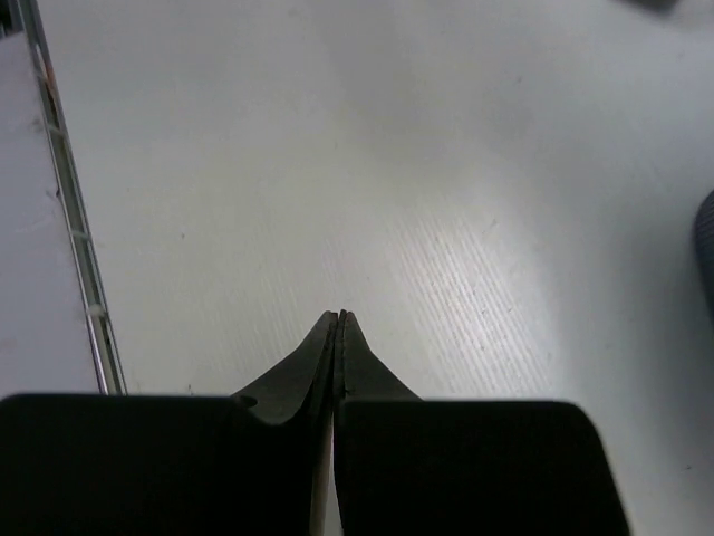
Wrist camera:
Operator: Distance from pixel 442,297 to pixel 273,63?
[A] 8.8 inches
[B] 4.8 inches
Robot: [A]
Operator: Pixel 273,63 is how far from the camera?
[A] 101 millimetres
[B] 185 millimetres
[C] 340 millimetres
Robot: [C]
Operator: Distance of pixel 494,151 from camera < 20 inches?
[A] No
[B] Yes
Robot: [B]
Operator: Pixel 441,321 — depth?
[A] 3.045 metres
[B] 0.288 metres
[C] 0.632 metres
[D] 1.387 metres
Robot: [B]
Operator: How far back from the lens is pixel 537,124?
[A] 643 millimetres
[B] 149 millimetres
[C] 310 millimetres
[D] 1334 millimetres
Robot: [C]
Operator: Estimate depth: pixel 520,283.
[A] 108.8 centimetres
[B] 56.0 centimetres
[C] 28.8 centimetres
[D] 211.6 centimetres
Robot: [C]
